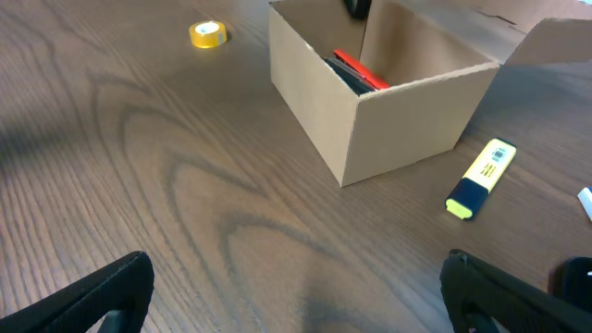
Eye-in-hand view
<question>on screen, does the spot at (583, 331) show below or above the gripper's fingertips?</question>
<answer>Below.</answer>
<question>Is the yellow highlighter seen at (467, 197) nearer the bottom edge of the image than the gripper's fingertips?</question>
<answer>No.</answer>
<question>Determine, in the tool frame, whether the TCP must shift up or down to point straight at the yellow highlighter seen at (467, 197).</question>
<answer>Down.</answer>
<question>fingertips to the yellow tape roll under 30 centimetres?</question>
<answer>No.</answer>
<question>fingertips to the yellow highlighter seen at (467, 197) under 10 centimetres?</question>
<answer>No.</answer>
